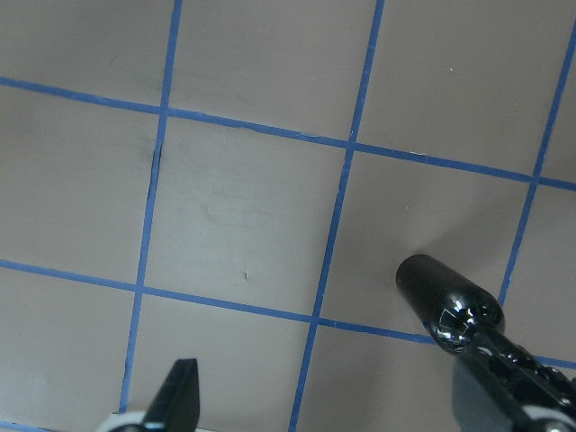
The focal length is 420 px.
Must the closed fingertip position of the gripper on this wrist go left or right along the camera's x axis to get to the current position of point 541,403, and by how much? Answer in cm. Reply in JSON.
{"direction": "right", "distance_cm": 14.3}

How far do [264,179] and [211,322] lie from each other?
209 millimetres

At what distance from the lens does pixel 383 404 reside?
585 mm

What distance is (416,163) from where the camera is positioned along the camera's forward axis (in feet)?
1.752

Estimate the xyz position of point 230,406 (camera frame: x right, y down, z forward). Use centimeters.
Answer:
(-8.6, 27.0, 58.8)

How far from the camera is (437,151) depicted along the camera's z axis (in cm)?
53.2

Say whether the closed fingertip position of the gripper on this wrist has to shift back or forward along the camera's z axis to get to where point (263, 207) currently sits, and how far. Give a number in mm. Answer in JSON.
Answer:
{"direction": "forward", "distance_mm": 384}

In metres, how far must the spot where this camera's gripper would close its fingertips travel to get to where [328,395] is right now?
0.467

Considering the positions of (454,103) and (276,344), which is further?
(276,344)

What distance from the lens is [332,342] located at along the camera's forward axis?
0.572 meters

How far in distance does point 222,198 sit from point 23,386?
395mm

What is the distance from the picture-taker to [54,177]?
0.541 m

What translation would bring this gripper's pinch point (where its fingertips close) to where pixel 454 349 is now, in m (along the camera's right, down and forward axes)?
(0.142, 0.068, 0.233)

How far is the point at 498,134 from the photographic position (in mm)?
527

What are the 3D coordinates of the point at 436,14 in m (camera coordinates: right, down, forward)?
(0.176, -0.244, 0.506)

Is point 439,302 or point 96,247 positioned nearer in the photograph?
point 439,302

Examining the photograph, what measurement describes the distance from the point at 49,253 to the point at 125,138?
7.44 inches

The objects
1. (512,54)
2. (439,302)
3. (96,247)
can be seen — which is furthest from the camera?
(96,247)

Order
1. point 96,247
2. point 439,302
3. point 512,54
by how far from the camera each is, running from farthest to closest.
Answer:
point 96,247, point 512,54, point 439,302

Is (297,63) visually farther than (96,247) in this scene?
No

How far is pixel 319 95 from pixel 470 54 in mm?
191

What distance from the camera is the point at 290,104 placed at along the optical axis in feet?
1.721

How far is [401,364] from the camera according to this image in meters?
0.576

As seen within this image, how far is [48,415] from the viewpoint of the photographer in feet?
1.946

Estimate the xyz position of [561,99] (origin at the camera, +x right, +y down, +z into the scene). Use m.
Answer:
(0.337, -0.145, 0.519)

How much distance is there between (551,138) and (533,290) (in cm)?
20.1

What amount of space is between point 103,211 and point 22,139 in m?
0.137
